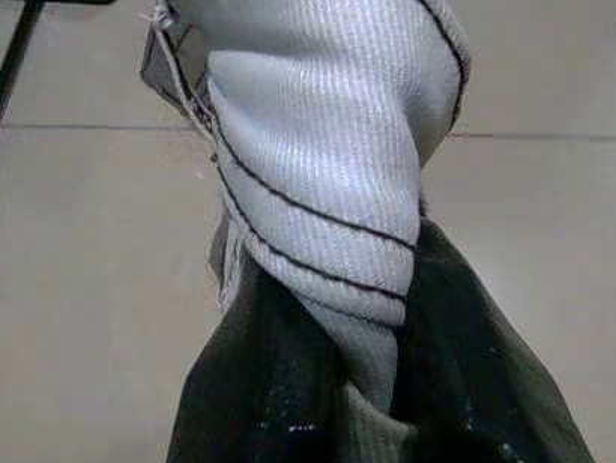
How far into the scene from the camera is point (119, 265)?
0.80m

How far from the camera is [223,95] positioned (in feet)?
0.25

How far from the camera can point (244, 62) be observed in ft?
0.24

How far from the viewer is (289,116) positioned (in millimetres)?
66

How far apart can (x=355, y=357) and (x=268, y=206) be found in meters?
0.02

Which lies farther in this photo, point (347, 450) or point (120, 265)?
point (120, 265)

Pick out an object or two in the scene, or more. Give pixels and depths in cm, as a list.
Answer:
- bunched cloth [323,175]: 6.4 cm

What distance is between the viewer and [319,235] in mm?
63

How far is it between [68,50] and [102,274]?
0.35 m

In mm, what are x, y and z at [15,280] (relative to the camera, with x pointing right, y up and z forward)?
(-396, -66, 822)

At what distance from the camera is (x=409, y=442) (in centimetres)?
6.3

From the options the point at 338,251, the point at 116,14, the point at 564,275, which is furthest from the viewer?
the point at 116,14

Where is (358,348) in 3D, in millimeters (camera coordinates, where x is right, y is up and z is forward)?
(5, -12, 63)

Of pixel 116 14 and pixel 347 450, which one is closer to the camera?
pixel 347 450

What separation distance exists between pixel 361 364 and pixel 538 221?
695 millimetres

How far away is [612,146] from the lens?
711mm

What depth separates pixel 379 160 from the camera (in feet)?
0.21
